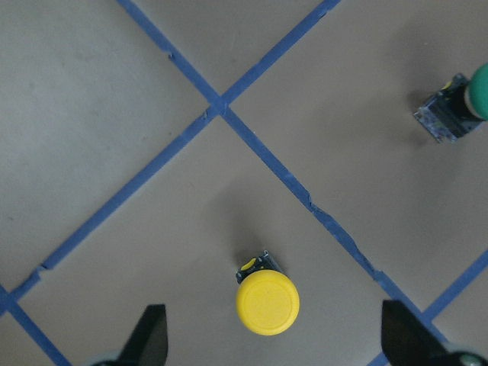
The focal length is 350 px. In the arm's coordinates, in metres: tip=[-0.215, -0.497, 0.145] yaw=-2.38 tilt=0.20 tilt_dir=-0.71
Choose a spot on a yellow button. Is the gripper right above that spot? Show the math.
Yellow button: at (267, 303)
Spot straight below the gripper: (266, 279)
Offset right in the picture ≈ 0.000 m
Offset up in the picture ≈ -0.016 m
Picture right, in the arm's axes = (cos(yaw), sin(yaw)) = (cos(-2.38), sin(-2.38)) = (-0.724, -0.690)
Picture up, in the arm's axes = (-sin(yaw), cos(yaw)) = (0.690, -0.724)
Move = offset right × picture right + offset up × picture up = 0.000 × (-0.724, -0.690) + (-0.016) × (0.690, -0.724) = (-0.011, 0.012) m
New position = tip + move = (-0.215, -0.497) + (-0.011, 0.012) = (-0.226, -0.485) m
Distance to move = √((-0.011)² + 0.012²) = 0.016 m
Lined up (within 0.02 m)? 0.016 < 0.02, so yes
